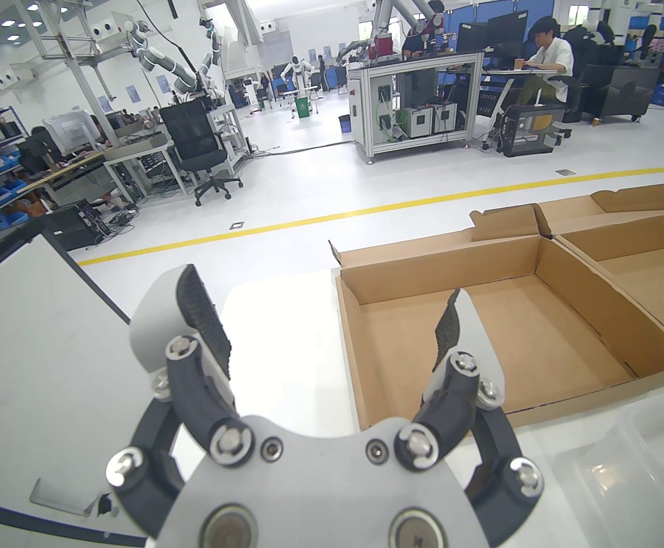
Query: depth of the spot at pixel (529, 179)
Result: 200.2 cm or so.
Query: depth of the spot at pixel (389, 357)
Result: 32.3 cm or so.
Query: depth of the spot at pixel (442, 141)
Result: 269.0 cm or so.
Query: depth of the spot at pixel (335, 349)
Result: 35.5 cm or so.
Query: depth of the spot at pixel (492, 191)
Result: 196.7 cm or so.
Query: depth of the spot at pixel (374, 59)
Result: 252.5 cm or so.
